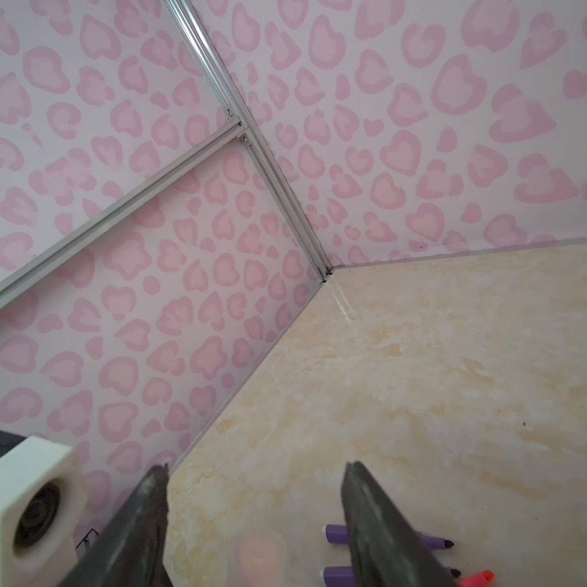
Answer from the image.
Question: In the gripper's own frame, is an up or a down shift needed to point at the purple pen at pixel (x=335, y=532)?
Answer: It's down.

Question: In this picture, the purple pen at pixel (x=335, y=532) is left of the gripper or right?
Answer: Right, as far as I can tell.

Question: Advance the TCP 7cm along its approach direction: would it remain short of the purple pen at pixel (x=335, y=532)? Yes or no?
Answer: Yes

